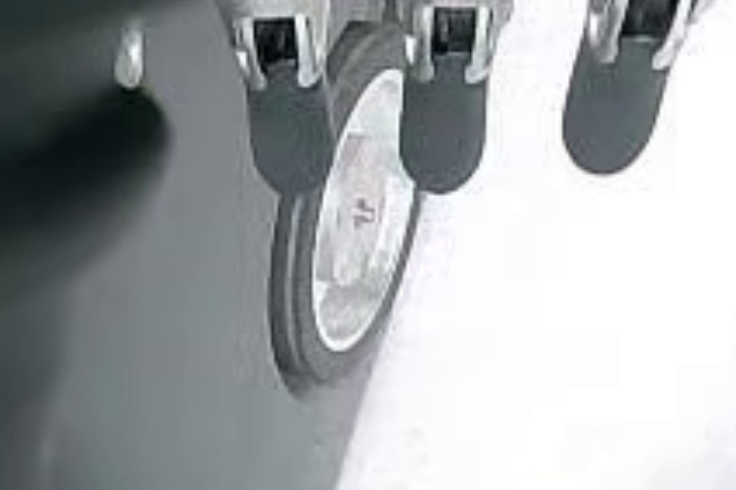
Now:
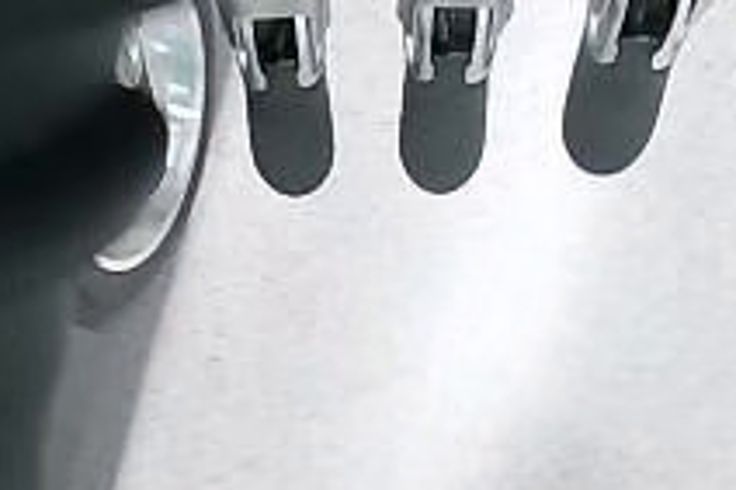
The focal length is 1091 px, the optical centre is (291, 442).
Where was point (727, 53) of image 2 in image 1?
out of view
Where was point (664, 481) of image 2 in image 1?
out of view
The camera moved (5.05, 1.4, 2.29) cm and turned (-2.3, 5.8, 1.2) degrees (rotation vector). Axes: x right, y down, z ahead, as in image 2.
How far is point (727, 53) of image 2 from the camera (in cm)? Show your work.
Same point in image 1: out of view, so can't triangulate
Estimated depth ≈ 55.6 cm
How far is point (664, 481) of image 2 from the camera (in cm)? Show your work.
Same point in image 1: out of view, so can't triangulate
Estimated depth ≈ 55.4 cm
